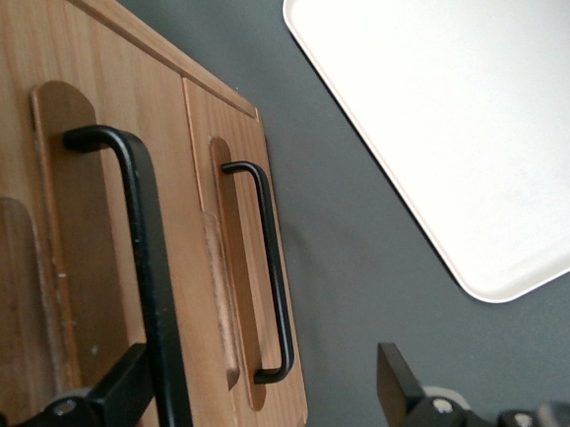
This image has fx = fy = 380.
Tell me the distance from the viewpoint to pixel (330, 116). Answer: 409 millimeters
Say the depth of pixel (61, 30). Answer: 157 millimeters
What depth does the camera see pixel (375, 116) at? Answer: 395 millimeters
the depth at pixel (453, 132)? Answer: 375 millimeters
